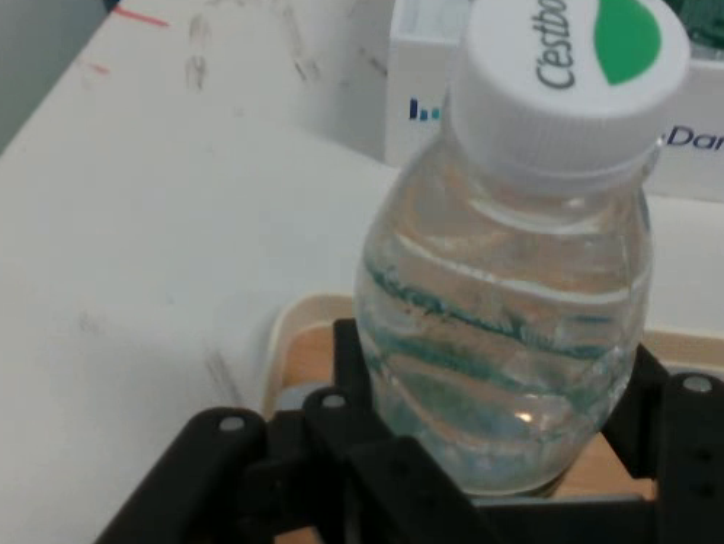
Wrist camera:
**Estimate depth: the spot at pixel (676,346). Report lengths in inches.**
about 13.9in

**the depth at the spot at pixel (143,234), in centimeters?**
about 38.9cm

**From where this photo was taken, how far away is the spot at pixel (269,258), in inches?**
about 15.1in

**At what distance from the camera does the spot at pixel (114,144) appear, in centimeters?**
about 41.6cm

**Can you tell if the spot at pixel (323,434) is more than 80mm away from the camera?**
yes

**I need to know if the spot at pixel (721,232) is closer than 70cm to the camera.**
yes

